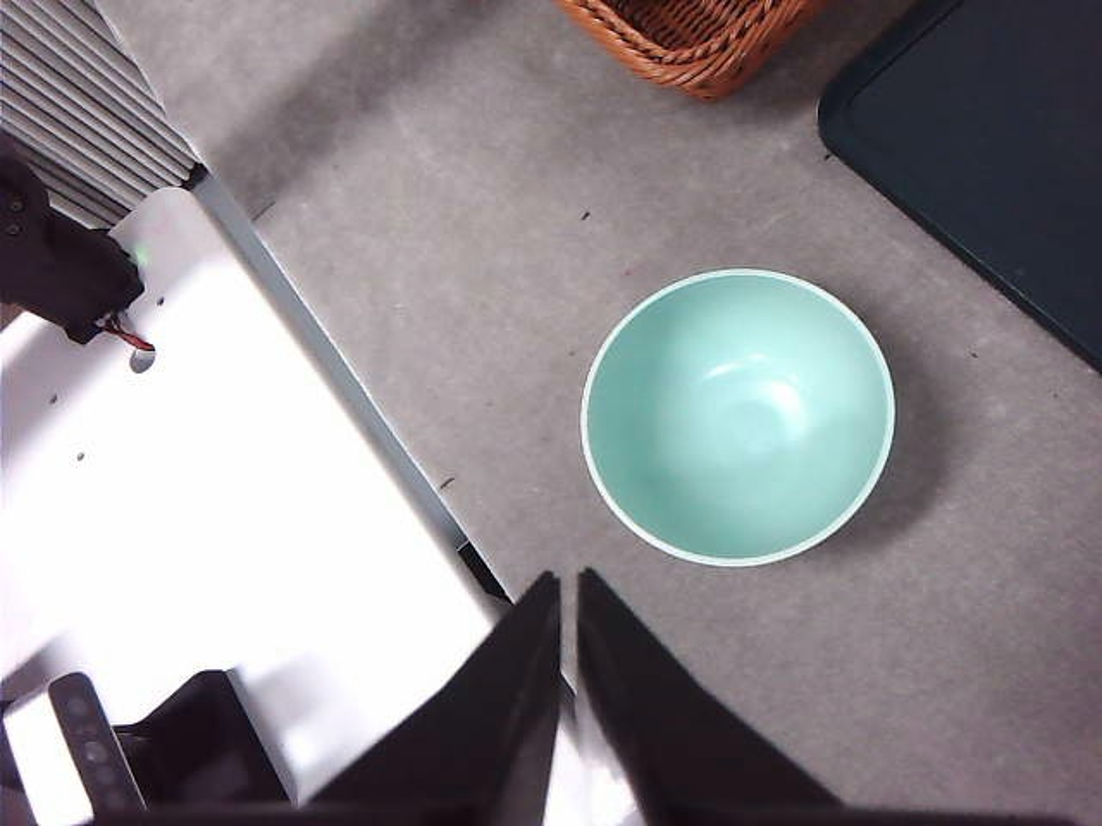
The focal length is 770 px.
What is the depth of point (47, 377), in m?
0.496
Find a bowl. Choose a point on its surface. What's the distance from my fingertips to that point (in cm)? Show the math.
Where the fingertips would meet: pixel (571, 596), depth ≈ 12.3 cm
Bowl: pixel (739, 415), depth ≈ 35.3 cm
Ahead = object depth - fingertip depth = 35.3 - 12.3 = 23.0 cm
Right of the fingertips ≈ 7.8 cm
Down from the fingertips ≈ -2.7 cm
Distance = √(ahead² + right² + down²) = √(23.0² + 7.8² + (-2.7)²) = 24.4 cm
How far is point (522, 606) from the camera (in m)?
0.108
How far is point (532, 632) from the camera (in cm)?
9.9
